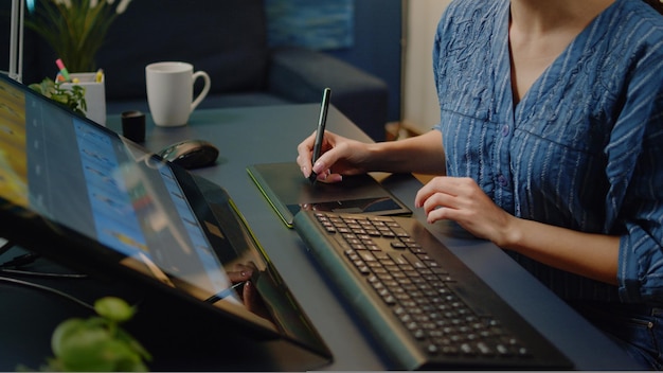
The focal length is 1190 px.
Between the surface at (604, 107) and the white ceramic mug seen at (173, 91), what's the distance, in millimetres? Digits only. 871
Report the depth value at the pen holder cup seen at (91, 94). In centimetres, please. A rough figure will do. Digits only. 216
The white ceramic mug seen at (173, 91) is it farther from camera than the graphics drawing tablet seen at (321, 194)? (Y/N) Y.
